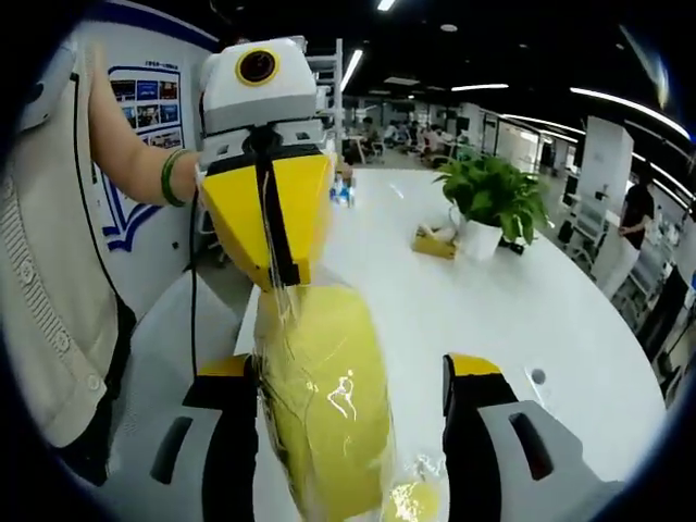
**Question:** What's the z-distance of the spot at (x=424, y=435) from the camera?
A: 25.9 cm B: 37.2 cm
**Answer:** A: 25.9 cm

**Question:** The green wristband at (x=172, y=177) or the long white bench at (x=511, y=315): which one is nearer the camera?
A: the long white bench B: the green wristband
**Answer:** B: the green wristband

**Question:** From this vantage point, how far off is the white pot at (x=477, y=240)?
A: 110.8 cm B: 33.1 cm C: 60.6 cm
**Answer:** C: 60.6 cm

**Question:** What's the z-distance of the spot at (x=320, y=109) from the camera?
A: 185.9 cm B: 387.7 cm C: 808.6 cm D: 89.1 cm
**Answer:** A: 185.9 cm

**Question:** Does the spot at (x=431, y=113) appear closer to the camera than the spot at (x=185, y=236) in this picture?
A: No B: Yes
**Answer:** A: No

